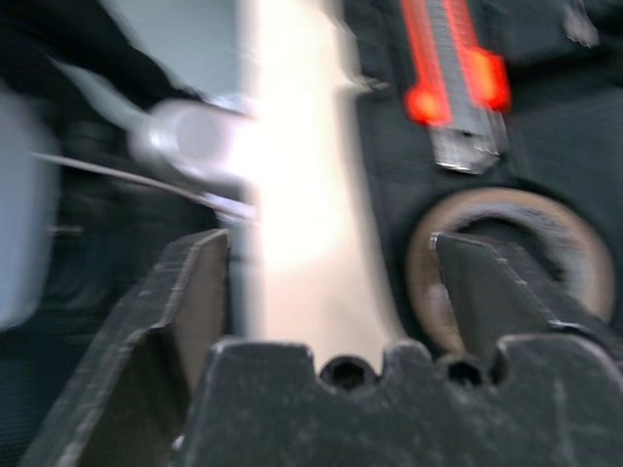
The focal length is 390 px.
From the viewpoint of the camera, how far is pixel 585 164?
0.389ft

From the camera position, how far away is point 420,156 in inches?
5.43

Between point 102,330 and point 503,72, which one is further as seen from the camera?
point 503,72

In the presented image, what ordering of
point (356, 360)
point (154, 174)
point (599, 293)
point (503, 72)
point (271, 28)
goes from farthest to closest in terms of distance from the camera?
point (154, 174) > point (271, 28) > point (503, 72) > point (599, 293) > point (356, 360)

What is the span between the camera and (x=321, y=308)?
16.4 cm

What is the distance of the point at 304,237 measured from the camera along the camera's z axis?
0.177 metres

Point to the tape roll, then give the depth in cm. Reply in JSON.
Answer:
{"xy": [574, 243], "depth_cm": 11.7}

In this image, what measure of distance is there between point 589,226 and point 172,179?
330mm

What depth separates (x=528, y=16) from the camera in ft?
0.453

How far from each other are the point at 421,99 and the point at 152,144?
28.8 cm

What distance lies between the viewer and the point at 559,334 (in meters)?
0.060

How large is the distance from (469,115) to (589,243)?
5.7 cm

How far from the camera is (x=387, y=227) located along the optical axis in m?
0.138

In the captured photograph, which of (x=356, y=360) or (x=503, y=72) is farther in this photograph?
(x=503, y=72)

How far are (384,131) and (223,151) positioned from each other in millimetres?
280

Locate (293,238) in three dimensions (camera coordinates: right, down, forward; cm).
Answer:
(-0.7, 0.4, 17.9)

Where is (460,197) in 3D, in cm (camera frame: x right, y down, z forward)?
(5.3, -1.2, 13.2)

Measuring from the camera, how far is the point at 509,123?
135mm
